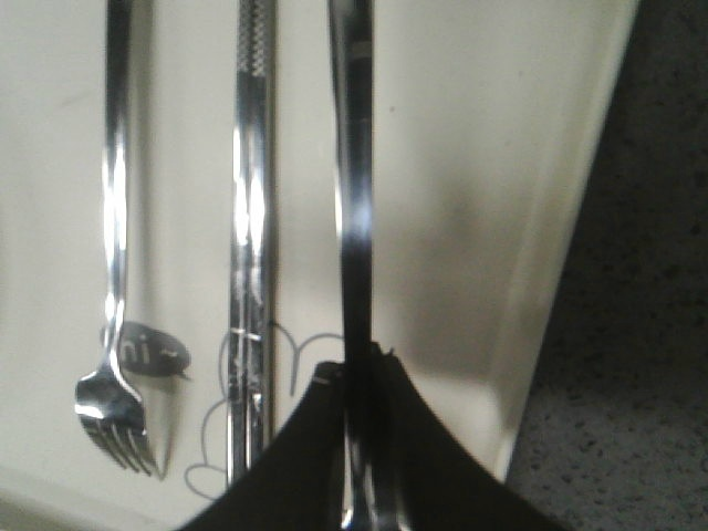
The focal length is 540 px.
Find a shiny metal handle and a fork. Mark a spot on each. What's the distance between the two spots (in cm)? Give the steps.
Shiny metal handle: pixel (251, 224), depth ≈ 15.2 cm
Fork: pixel (108, 408), depth ≈ 16.6 cm
Gap across the image ≈ 7.2 cm
Depth gap = 16.6 - 15.2 = 1.4 cm
Total distance = sqrt(gap across the image^2 + depth gap^2) = sqrt(7.2^2 + 1.4^2) = 7.3 cm
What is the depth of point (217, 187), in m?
0.153
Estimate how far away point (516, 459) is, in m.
0.152
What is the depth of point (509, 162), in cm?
13.0
